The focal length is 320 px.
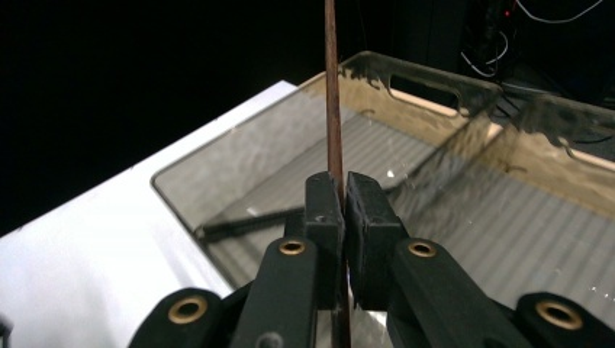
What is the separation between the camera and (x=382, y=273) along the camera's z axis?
7.4cm

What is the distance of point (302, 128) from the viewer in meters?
0.34

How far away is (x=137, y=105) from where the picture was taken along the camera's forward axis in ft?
2.17

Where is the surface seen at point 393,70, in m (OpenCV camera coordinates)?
(0.092, -0.110, 0.334)

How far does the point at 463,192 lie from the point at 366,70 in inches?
7.43

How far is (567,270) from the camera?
218mm

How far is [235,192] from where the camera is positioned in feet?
1.03

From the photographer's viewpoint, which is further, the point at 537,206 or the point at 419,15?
the point at 419,15

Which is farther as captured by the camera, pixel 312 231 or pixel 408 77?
pixel 408 77

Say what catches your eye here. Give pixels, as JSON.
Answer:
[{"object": "chopstick", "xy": [332, 87]}]

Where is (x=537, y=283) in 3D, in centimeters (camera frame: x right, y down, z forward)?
(15.8, 7.5, 21.5)

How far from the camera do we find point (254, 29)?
0.83 m

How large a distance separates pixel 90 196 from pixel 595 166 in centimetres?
49.4

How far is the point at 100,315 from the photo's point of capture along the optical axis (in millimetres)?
255

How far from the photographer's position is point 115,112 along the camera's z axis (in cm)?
63.4

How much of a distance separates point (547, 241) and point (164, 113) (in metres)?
0.72

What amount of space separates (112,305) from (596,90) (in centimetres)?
158.5

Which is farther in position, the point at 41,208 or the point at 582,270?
the point at 41,208
